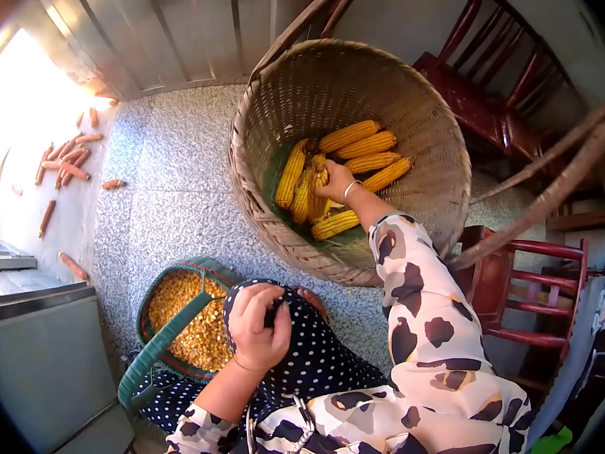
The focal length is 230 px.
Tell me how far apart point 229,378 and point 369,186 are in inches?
24.32

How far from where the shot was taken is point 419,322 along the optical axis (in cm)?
19.8

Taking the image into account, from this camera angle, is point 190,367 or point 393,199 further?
point 393,199

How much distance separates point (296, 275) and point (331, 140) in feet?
1.395

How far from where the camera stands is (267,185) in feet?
2.219

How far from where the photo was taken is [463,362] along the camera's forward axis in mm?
135

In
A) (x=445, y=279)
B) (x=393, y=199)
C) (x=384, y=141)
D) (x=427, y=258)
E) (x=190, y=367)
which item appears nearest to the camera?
(x=445, y=279)

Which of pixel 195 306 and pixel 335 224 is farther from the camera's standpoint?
pixel 335 224

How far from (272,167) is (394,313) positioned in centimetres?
55.7

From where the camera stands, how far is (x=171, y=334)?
239 mm

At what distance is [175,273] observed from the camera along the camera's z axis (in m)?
0.492

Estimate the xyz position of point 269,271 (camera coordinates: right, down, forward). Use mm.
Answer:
(-100, 138, 704)

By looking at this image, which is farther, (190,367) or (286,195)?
(286,195)

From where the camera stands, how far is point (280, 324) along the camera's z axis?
262mm

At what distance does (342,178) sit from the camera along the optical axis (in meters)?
0.445

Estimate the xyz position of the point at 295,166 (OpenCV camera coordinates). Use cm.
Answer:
(-2.1, -17.9, 67.4)

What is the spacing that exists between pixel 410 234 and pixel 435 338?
0.497 ft

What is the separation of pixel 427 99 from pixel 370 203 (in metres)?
0.323

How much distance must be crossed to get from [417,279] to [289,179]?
501 mm

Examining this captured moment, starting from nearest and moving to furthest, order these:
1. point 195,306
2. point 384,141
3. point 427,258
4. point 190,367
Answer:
point 427,258, point 195,306, point 190,367, point 384,141

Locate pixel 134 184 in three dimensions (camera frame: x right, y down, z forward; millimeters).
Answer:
(-589, -145, 653)

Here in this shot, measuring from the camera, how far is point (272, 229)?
1.035 ft

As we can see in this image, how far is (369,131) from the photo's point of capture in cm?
60.2
